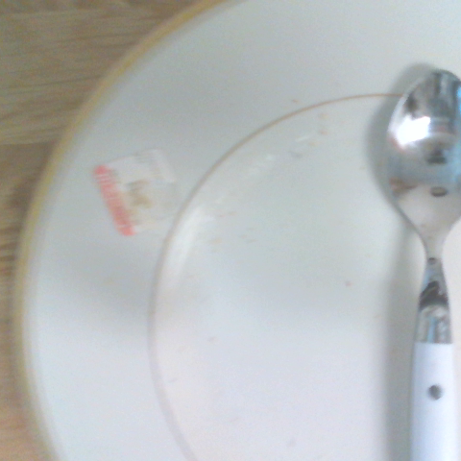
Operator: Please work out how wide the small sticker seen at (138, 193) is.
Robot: 2.7 cm
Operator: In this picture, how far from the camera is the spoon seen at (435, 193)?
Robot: 21.4 cm
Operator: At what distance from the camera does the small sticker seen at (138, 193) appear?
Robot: 21.8 cm
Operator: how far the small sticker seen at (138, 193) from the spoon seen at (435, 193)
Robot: 11.0 cm
